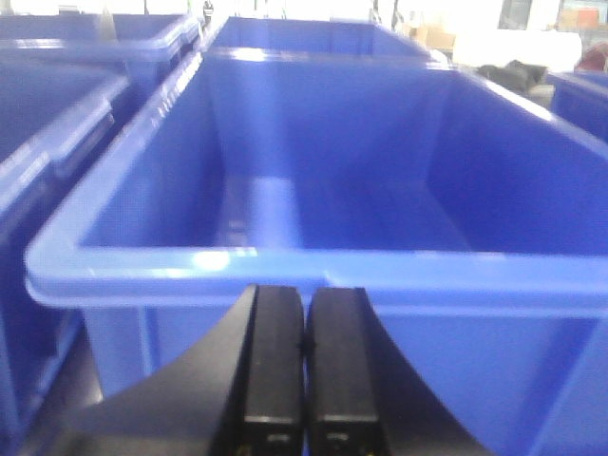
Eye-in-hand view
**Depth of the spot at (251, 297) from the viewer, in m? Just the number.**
0.115

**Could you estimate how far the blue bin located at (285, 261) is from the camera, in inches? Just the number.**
7.6

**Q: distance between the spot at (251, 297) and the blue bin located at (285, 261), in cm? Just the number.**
7.7

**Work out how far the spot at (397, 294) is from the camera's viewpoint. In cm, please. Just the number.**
18.6

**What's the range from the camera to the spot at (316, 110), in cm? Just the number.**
62.5

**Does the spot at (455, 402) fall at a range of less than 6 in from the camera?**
no

